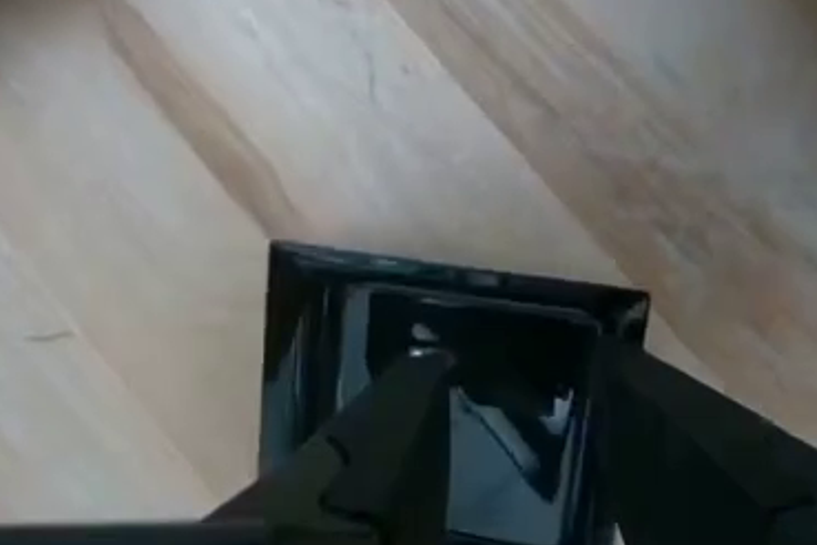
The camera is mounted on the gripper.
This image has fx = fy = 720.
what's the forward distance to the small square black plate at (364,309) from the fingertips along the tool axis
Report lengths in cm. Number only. 1.9
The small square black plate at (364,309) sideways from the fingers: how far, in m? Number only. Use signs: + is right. -0.025
